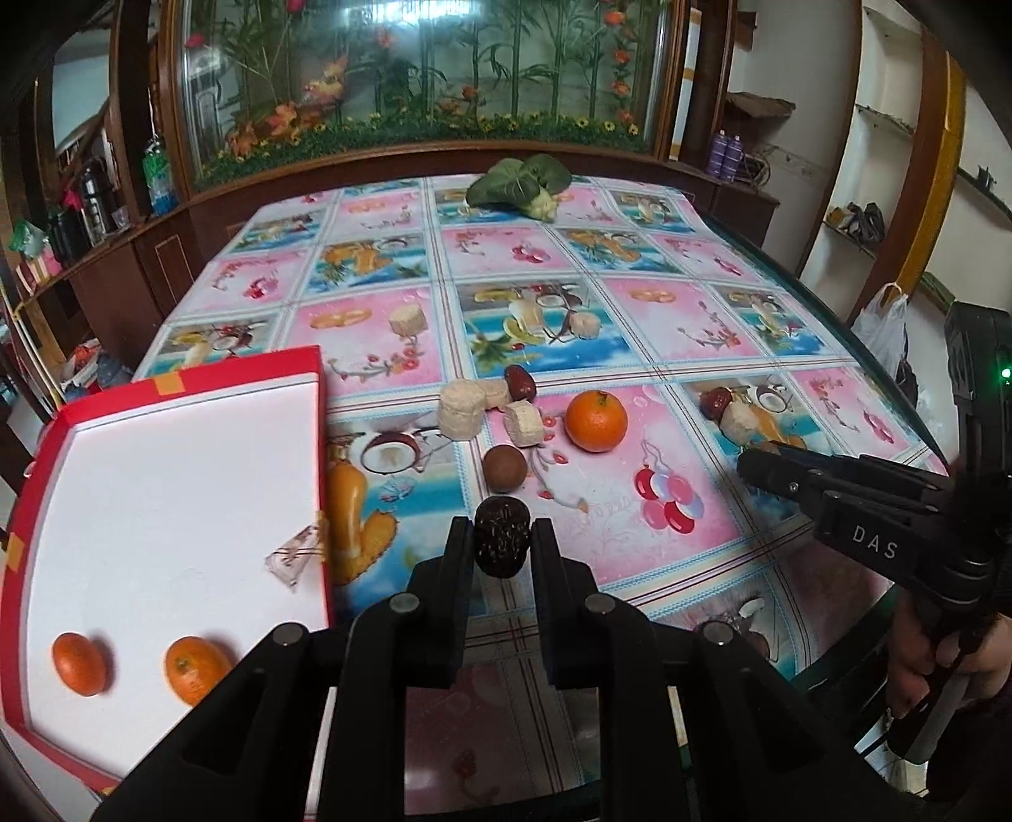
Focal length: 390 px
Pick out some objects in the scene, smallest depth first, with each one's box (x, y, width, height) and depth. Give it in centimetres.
- brown round nut: [482, 444, 46, 49]; 18.6 cm
- beige cylindrical piece: [437, 379, 49, 62]; 20.4 cm
- beige cylindrical piece: [503, 400, 41, 48]; 20.5 cm
- beige cylindrical piece: [719, 402, 41, 45]; 22.0 cm
- beige cylindrical piece: [480, 378, 32, 32]; 22.7 cm
- brown round nut: [503, 364, 34, 38]; 23.3 cm
- brown round nut: [700, 386, 32, 39]; 23.7 cm
- beige cylindrical piece: [388, 303, 40, 34]; 27.3 cm
- beige cylindrical piece: [570, 311, 31, 29]; 28.4 cm
- green leafy vegetable: [466, 154, 106, 67]; 43.5 cm
- purple bottle: [719, 135, 25, 47]; 104.6 cm
- purple bottle: [706, 130, 23, 46]; 105.2 cm

